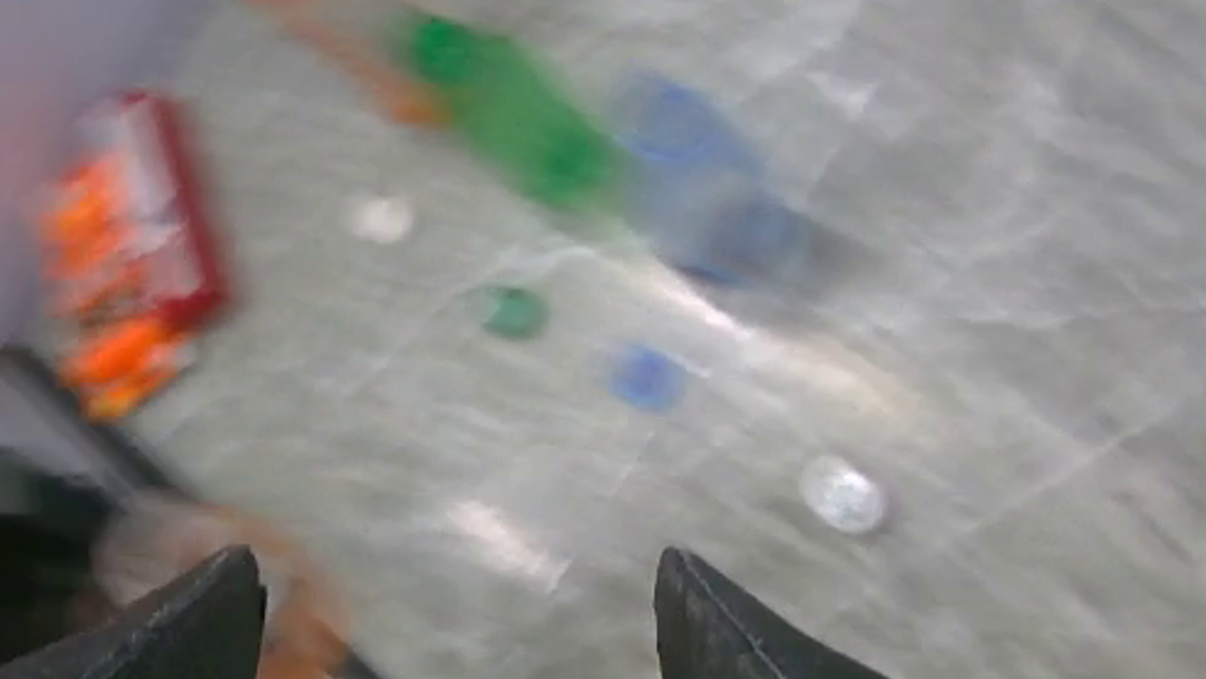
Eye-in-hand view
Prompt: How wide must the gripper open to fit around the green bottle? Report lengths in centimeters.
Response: around 5.7 cm

